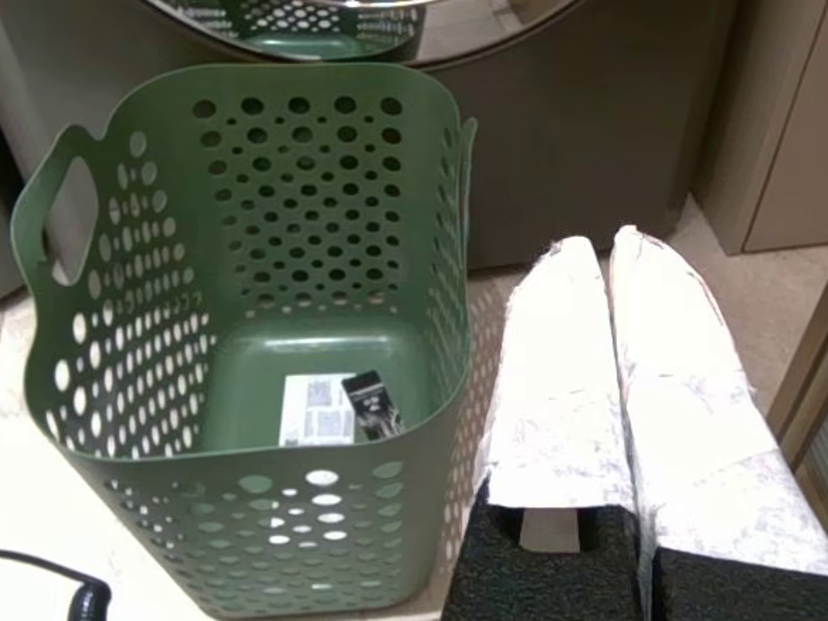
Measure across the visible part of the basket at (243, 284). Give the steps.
Actual size ≈ 44.6 cm
Edges: (243, 65), (243, 618)
Size in pixels = 618 - 65 = 553 px
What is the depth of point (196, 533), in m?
0.59
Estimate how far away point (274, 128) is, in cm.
79.2
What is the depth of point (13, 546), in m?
0.78
